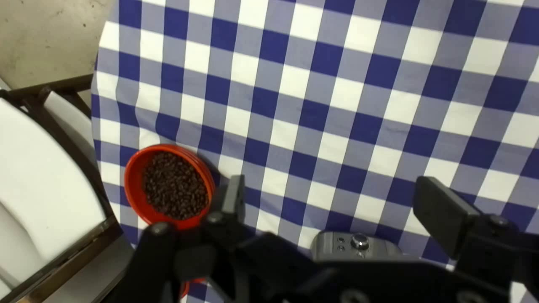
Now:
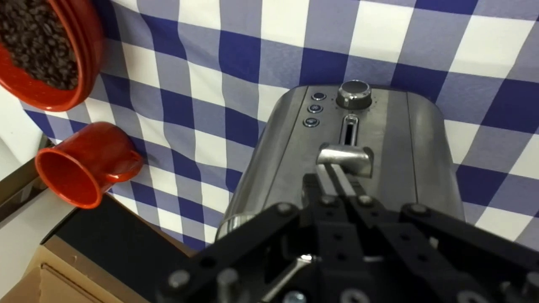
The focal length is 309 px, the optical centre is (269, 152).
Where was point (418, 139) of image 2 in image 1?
hidden
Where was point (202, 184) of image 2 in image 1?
hidden
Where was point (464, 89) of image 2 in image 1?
[411, 239]
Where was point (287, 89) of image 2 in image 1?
[318, 230]
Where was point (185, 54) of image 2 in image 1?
[259, 205]
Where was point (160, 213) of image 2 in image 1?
out of view
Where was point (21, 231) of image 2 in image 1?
out of view
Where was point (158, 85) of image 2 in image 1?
hidden
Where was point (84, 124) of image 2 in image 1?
hidden
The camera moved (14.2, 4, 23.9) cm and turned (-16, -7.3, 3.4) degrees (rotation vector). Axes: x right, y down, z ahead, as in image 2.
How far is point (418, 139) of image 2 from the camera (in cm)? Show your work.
Match in image 1: hidden, so can't triangulate
Depth ≈ 21.6 cm
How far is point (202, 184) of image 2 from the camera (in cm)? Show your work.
Match in image 1: hidden, so can't triangulate
Depth ≈ 42.9 cm
